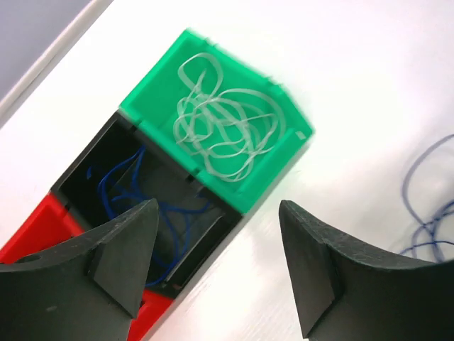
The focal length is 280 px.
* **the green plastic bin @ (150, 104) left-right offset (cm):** left: 9
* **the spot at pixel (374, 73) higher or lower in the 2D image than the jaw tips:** higher
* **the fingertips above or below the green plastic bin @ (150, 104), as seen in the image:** below
